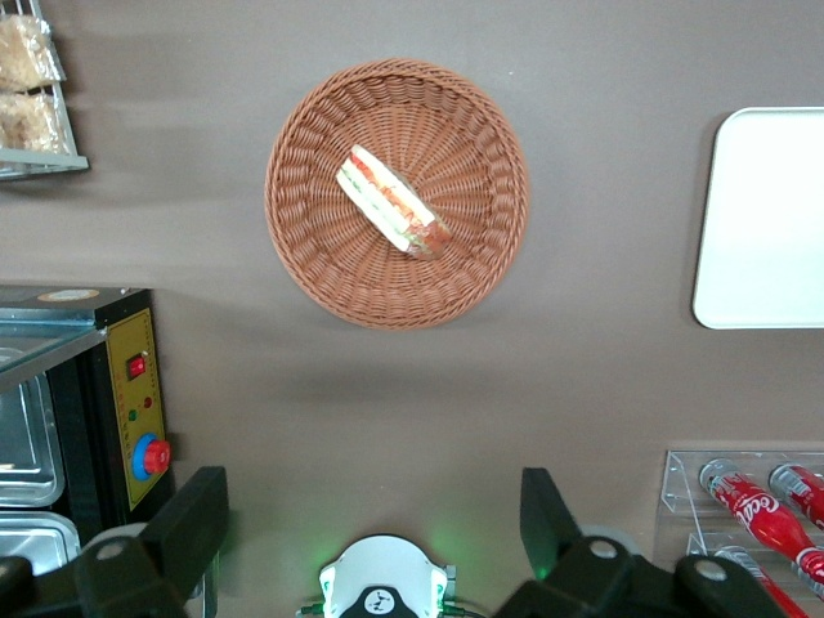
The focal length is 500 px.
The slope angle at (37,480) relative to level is 4 deg.
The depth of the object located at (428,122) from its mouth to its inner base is 4 cm.
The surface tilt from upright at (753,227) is 90 deg.
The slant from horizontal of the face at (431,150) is 1 deg.
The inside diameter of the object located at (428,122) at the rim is 27 cm.
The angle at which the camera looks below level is 76 deg.
